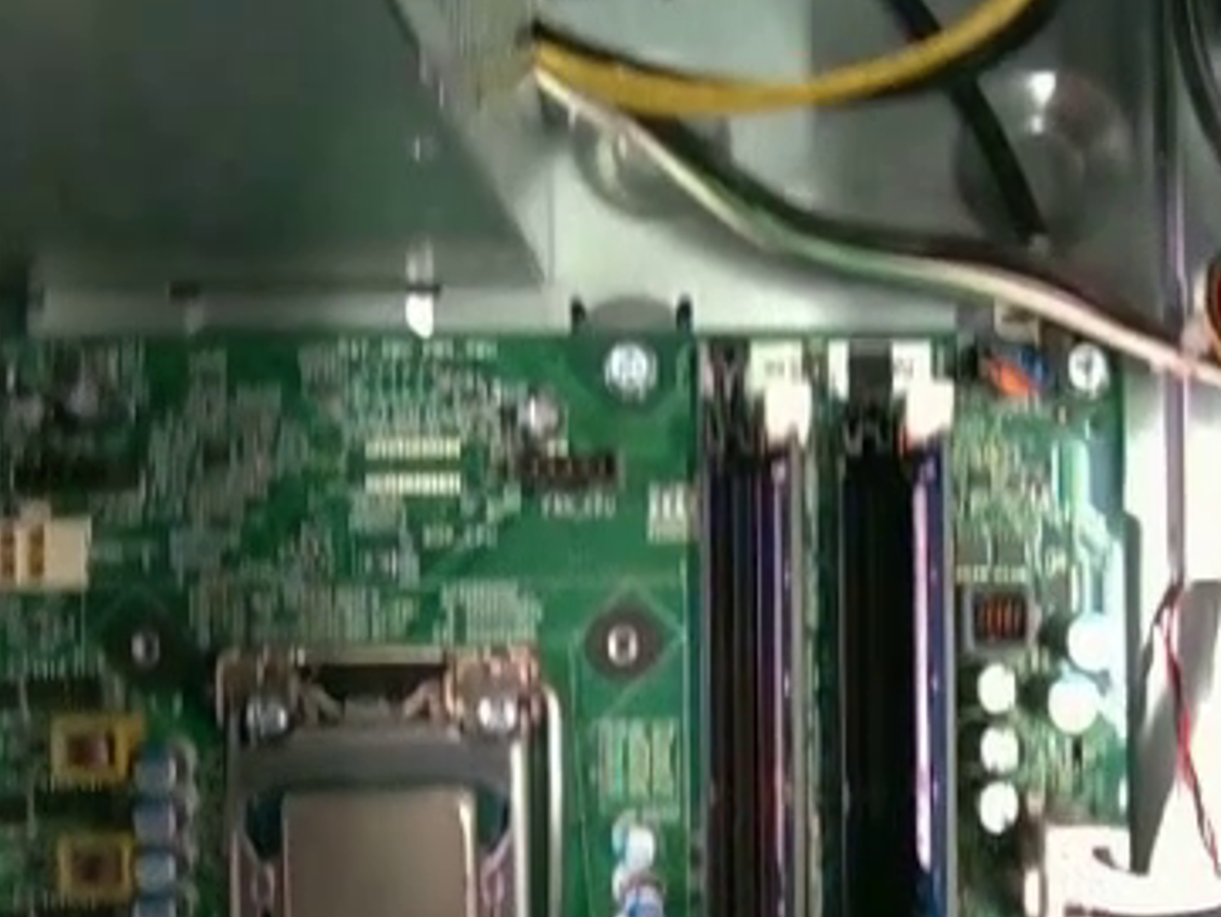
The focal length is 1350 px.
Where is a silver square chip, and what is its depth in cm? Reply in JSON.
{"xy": [373, 857], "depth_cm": 20.5}
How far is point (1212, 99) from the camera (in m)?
0.157
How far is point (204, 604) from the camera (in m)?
0.211
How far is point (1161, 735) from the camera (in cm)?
22.5
